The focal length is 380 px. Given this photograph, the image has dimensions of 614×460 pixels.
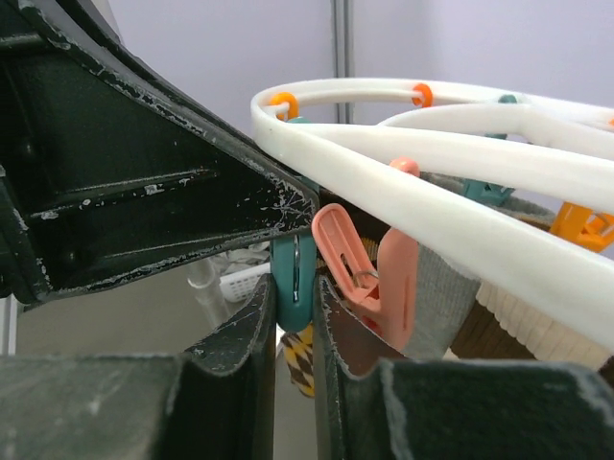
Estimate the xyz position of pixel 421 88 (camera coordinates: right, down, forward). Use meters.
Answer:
(0.055, -0.068, 0.179)

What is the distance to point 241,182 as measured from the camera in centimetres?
11.6

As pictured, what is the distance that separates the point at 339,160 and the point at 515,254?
0.153ft

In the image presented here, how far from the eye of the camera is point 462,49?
0.504 meters

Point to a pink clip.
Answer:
(369,278)

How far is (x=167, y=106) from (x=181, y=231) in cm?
3.7

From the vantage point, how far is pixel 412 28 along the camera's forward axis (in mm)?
566

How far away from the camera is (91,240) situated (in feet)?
0.365

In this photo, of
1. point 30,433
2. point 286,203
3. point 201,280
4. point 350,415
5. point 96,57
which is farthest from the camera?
point 201,280

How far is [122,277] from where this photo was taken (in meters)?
0.111

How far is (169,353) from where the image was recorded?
0.575 meters

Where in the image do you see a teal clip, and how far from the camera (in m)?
(294,273), 0.129 m

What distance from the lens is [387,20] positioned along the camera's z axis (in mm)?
606

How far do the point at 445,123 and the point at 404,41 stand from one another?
53.3cm

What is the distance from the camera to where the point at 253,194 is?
0.119m

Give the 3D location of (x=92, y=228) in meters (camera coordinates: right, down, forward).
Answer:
(-0.063, -0.001, 0.110)

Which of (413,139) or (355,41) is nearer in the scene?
(413,139)

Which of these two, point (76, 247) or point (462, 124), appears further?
point (462, 124)
